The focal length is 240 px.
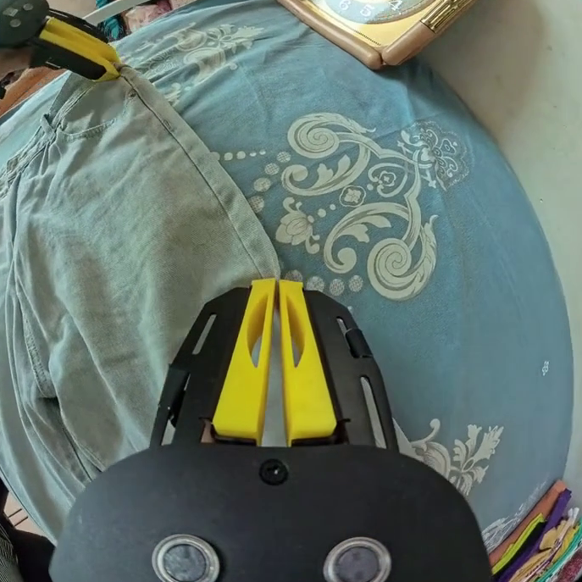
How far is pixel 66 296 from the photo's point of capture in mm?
180

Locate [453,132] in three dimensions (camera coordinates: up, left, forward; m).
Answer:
(0.243, -0.257, 0.273)

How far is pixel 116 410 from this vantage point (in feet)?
0.592

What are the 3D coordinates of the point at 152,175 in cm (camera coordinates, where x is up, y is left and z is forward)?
(12.1, 14.3, 20.6)

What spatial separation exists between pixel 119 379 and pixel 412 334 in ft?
0.975

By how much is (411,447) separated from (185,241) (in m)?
0.325

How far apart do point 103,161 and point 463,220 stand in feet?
1.474

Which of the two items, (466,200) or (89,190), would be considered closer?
(89,190)

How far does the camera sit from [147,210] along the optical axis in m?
0.202

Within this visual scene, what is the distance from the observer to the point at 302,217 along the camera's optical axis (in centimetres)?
23.8

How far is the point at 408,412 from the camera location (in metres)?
0.224

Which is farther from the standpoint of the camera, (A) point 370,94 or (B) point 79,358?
(A) point 370,94

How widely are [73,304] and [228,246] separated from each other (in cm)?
17.5

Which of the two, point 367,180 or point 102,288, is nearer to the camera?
point 102,288

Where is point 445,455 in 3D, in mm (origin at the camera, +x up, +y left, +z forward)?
(-203, -196, 221)

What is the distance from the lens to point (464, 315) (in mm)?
241

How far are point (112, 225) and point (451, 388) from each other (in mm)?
415

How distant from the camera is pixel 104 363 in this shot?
0.179 metres

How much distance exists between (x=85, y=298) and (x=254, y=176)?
219 millimetres

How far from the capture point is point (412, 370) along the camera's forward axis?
0.752 feet

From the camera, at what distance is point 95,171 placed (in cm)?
20.0
